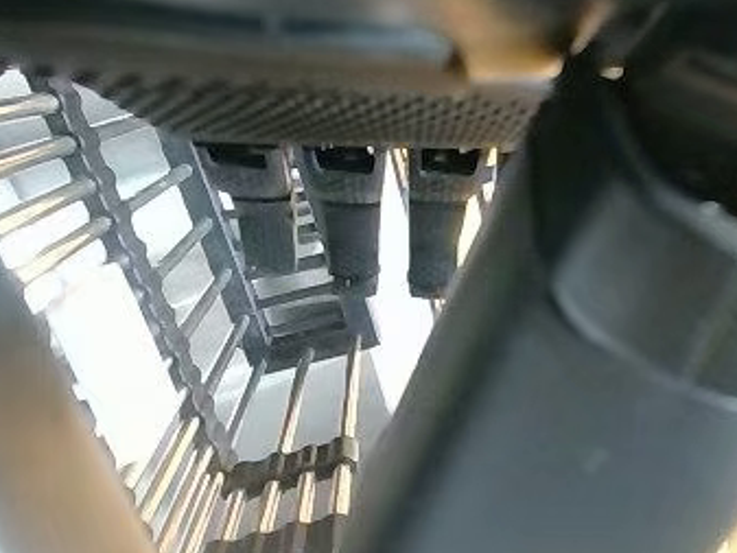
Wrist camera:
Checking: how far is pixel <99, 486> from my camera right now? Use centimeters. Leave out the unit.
8.3
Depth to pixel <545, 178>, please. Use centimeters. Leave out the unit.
5.4
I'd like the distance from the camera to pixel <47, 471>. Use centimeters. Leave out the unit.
7.4
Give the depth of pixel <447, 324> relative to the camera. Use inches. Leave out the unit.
2.4
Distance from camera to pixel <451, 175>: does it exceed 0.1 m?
Yes.
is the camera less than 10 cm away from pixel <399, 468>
Yes.
